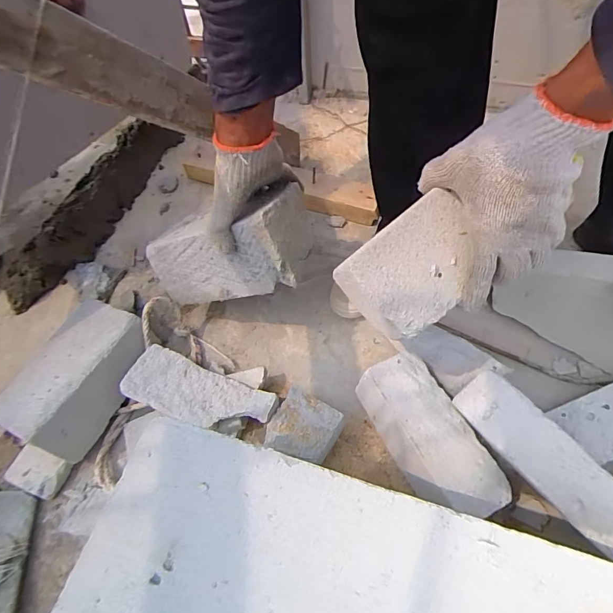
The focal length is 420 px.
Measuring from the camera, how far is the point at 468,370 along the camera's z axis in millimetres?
545

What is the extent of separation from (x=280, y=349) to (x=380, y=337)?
0.15 m

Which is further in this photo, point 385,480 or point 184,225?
point 184,225

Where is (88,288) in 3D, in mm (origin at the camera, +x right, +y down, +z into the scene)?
(-368, -29, 700)

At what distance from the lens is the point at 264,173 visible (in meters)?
0.48

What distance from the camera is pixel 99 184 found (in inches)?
30.90

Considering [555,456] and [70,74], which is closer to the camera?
[70,74]

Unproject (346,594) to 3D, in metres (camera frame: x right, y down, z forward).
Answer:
(0.027, 0.198, 0.280)

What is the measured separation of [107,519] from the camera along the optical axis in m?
0.32

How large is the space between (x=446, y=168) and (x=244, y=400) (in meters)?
0.35

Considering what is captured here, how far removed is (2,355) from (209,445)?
21.46 inches

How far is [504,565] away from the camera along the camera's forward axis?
11.04 inches

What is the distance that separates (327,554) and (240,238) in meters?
0.34

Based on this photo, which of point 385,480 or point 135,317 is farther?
point 135,317

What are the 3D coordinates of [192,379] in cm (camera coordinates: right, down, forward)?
(-15.1, 9.7, 54.7)

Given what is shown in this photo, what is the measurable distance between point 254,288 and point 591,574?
0.42 m

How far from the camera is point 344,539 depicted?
0.974 feet

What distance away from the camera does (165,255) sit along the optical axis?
57.4 cm

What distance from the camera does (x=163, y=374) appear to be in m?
0.55

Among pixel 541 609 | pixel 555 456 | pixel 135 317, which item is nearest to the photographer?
pixel 541 609

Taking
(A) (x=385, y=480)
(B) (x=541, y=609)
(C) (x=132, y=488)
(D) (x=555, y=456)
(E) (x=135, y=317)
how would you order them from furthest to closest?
(E) (x=135, y=317) → (A) (x=385, y=480) → (D) (x=555, y=456) → (C) (x=132, y=488) → (B) (x=541, y=609)

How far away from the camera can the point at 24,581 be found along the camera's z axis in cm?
48.9

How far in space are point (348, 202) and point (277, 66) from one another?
34.9cm
